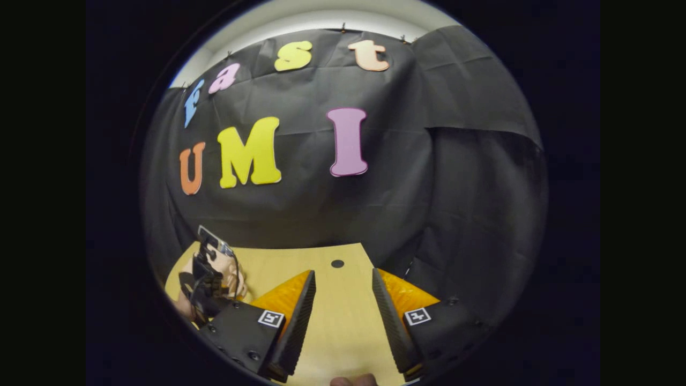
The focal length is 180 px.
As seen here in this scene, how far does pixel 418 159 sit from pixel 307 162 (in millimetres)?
536

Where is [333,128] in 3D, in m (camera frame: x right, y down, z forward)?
(-0.027, -0.375, 0.657)

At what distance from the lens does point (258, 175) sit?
686 mm

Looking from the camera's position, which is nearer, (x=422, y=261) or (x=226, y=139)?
(x=226, y=139)

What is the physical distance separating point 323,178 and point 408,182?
1.336 ft

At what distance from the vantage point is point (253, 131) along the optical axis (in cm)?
61.8

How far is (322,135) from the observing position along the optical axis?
66.0 centimetres

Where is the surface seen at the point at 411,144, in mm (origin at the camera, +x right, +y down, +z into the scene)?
(349, -356, 752)

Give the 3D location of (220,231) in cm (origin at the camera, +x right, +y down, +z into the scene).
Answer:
(-61.4, 13.2, 74.3)

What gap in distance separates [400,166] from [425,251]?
22.47 inches

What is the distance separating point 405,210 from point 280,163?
639 millimetres

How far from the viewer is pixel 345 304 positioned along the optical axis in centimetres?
50.2

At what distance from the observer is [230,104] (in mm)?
563

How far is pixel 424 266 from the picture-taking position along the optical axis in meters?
0.930

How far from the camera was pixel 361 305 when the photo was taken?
1.624 feet

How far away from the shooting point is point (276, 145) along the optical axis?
65.4 centimetres

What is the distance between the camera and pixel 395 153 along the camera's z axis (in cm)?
74.5

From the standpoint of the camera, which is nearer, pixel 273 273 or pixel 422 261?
pixel 273 273

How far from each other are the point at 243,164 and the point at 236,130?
18.7 cm

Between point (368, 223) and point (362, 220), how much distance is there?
42 millimetres
